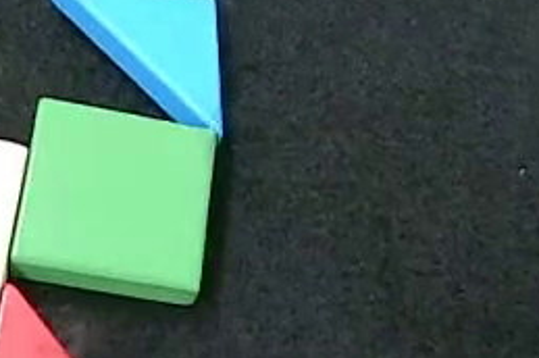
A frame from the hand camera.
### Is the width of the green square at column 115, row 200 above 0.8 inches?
Yes

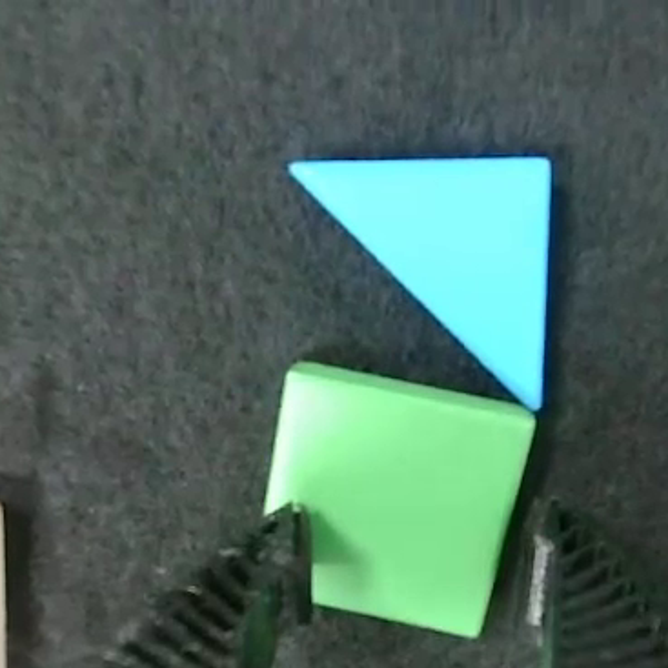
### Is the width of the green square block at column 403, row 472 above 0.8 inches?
Yes

